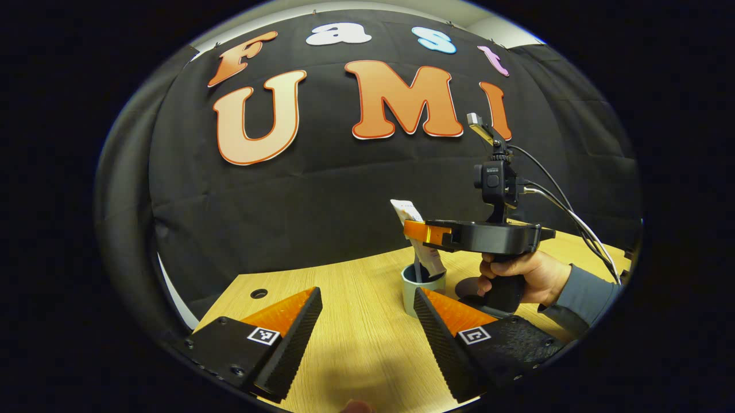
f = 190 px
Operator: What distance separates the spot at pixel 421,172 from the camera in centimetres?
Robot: about 55.5 cm
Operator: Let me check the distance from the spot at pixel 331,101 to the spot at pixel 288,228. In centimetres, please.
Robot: about 44.4 cm
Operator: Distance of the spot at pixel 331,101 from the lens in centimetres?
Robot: about 42.6 cm
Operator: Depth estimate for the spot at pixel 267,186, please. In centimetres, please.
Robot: about 47.4 cm
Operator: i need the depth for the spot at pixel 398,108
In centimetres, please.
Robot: about 46.3 cm
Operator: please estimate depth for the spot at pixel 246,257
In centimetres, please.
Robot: about 52.1 cm
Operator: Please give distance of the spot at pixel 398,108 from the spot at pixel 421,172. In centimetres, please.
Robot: about 24.3 cm
